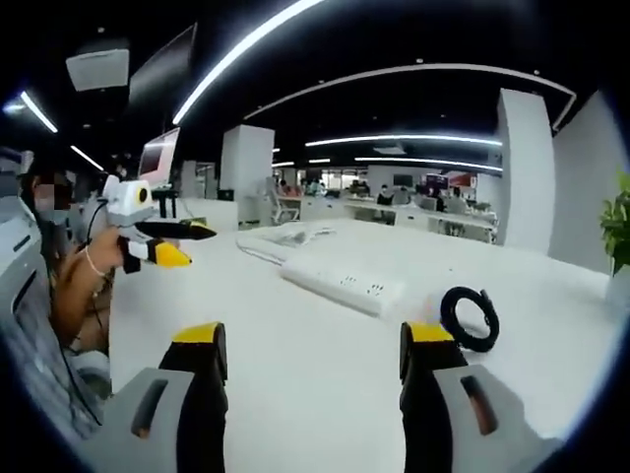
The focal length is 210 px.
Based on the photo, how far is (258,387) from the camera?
14.6cm

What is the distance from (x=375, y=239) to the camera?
0.733m

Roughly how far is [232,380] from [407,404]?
0.516 feet

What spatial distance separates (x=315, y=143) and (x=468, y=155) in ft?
13.310

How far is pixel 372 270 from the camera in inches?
17.33

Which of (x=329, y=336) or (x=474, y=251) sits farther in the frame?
(x=474, y=251)

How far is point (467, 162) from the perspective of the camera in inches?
155.23

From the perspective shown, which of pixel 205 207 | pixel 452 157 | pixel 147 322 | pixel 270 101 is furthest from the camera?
pixel 452 157

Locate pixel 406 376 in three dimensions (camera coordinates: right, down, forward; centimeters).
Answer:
(4.5, 6.7, 7.6)

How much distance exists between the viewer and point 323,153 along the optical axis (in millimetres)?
5208

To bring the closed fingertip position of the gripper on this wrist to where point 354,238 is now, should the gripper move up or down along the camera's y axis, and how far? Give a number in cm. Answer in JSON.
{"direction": "up", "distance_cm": 4.7}

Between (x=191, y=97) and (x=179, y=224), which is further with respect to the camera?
(x=191, y=97)

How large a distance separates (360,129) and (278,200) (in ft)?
9.423

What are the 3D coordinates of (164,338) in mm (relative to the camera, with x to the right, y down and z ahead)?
(-178, 122, 181)

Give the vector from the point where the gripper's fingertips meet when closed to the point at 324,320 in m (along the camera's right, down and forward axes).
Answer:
(0.004, 0.056, 0.133)

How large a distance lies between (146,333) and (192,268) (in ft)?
0.757

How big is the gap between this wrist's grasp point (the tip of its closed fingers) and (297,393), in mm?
87

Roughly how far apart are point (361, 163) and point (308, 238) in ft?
16.431

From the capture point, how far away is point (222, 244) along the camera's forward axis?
593 millimetres

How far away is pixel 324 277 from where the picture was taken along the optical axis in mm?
339

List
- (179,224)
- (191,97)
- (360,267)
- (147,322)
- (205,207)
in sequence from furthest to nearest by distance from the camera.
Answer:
(191,97)
(205,207)
(360,267)
(179,224)
(147,322)

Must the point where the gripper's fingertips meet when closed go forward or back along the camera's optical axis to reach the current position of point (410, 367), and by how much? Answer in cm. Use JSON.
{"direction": "back", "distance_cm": 5.5}

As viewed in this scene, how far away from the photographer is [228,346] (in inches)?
7.71

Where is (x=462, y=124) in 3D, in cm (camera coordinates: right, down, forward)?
(295.0, -222.0, 288.6)

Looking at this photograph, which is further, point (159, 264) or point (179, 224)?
point (179, 224)

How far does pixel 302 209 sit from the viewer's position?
3287 mm

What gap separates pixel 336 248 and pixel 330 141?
500.1 centimetres
